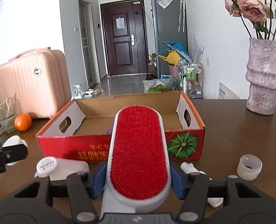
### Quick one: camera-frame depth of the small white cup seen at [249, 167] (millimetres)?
It's roughly 263 millimetres from the lens.

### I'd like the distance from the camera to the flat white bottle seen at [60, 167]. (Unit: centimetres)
Looks like 26.4 centimetres.

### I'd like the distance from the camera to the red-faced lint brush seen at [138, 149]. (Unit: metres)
Close to 0.140 metres.

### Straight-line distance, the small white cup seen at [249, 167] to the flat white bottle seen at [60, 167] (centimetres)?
Best guess: 33.7 centimetres.

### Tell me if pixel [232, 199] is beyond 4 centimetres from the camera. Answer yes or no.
yes

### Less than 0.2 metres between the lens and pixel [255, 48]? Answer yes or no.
no

